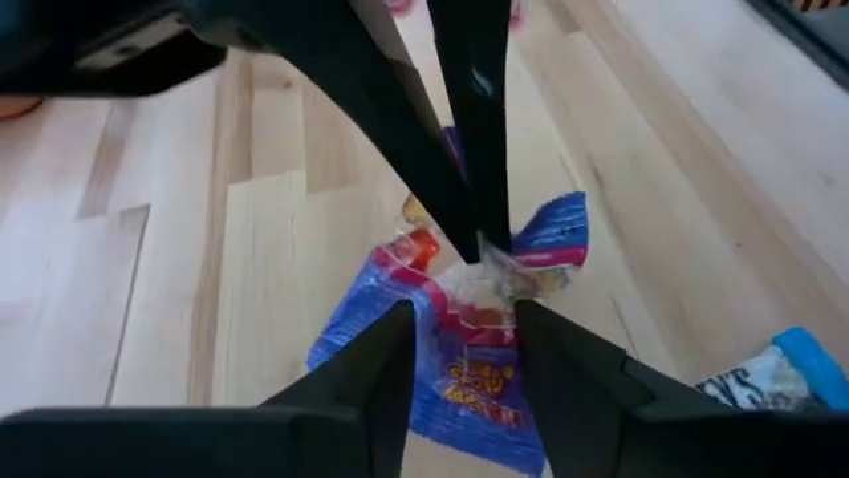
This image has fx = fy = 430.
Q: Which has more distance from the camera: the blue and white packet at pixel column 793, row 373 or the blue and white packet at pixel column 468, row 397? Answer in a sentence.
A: My answer is the blue and white packet at pixel column 793, row 373.
